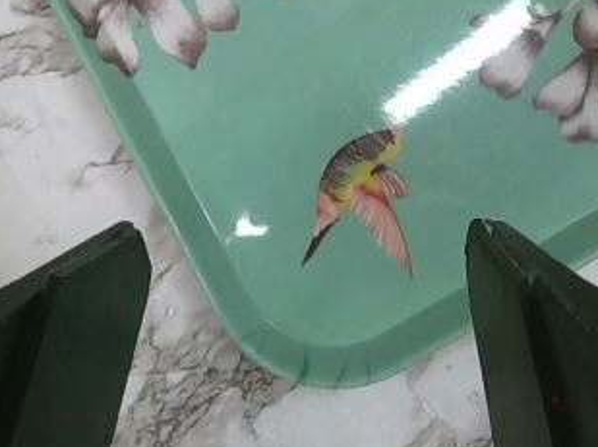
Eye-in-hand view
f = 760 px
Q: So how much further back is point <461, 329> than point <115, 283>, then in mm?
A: 127 millimeters.
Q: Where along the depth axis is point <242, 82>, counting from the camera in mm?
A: 272 millimeters.
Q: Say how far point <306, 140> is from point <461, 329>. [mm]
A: 85 millimeters.
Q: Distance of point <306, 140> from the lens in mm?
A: 273 millimeters.
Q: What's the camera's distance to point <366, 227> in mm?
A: 274 millimeters.
